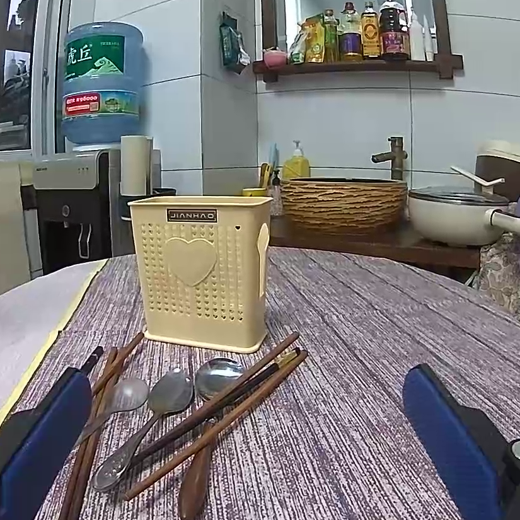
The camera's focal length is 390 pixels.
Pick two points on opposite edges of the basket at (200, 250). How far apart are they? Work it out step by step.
Actual size: about 13.6 cm
Edge pixels: (138, 271), (265, 275)
Size in the image = sqrt((265 - 138)^2 + (275 - 271)^2) = 127 px
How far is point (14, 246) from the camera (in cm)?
107.5
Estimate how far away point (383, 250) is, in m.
0.899
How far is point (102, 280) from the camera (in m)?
0.631
